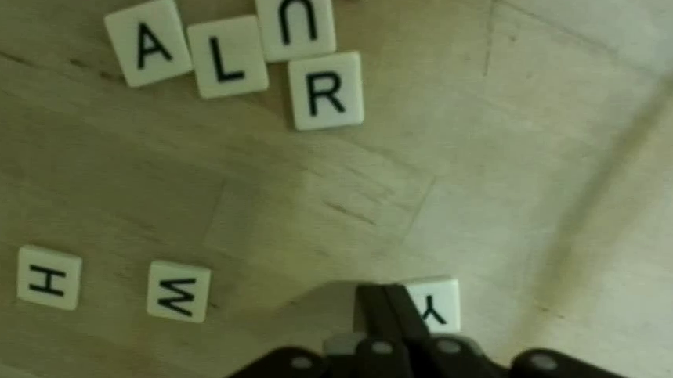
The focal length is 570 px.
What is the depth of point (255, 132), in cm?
16.1
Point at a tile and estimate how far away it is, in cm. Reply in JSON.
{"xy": [142, 26], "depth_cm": 14.7}
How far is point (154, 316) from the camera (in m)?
0.189
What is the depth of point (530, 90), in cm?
15.3
